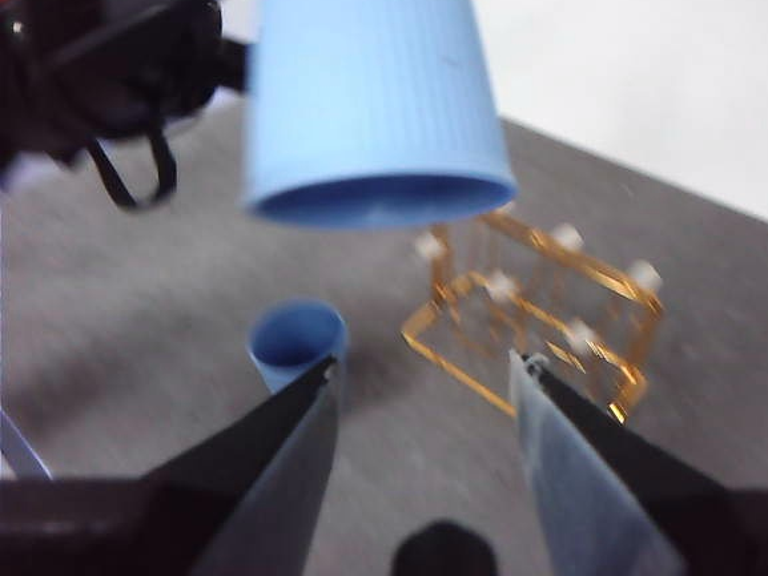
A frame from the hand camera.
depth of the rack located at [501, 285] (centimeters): 51.9
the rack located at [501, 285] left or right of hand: right
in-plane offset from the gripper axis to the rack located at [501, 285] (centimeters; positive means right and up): (5.7, -14.0)
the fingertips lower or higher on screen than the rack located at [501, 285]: lower
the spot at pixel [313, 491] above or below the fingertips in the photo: below
